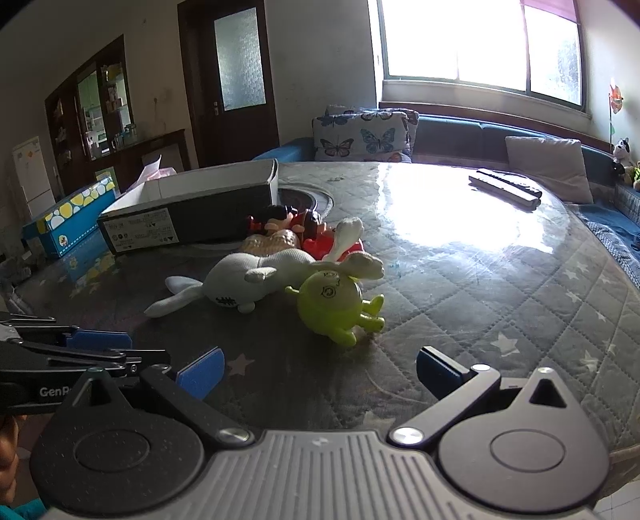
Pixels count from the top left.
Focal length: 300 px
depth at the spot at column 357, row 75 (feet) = 5.7
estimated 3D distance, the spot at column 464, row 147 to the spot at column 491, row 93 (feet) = 3.0
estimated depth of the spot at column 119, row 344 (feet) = 0.6
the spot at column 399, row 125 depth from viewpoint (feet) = 5.1
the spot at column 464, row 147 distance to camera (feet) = 5.4
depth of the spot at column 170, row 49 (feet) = 6.1
